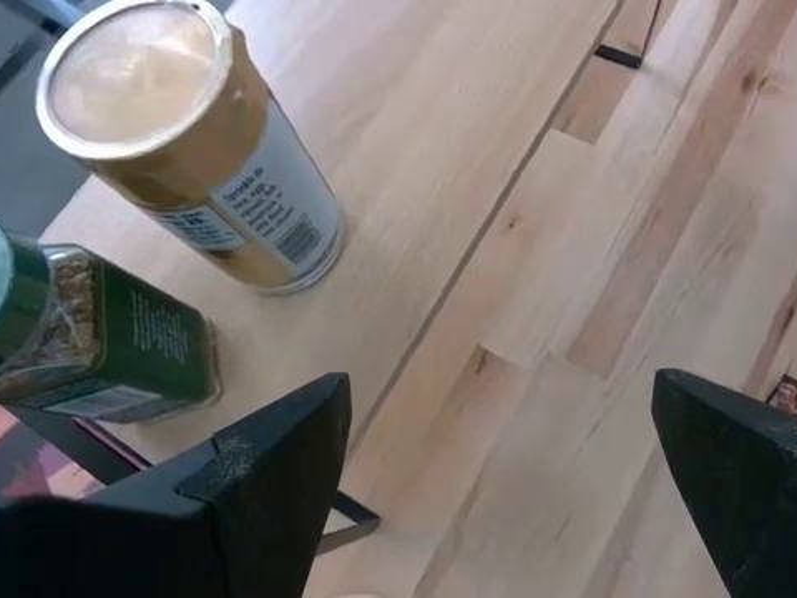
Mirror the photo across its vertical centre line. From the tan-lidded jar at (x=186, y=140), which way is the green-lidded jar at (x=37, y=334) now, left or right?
right

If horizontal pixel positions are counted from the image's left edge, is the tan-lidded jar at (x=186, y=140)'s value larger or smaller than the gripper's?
smaller

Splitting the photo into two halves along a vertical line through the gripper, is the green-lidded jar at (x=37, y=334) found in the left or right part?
left

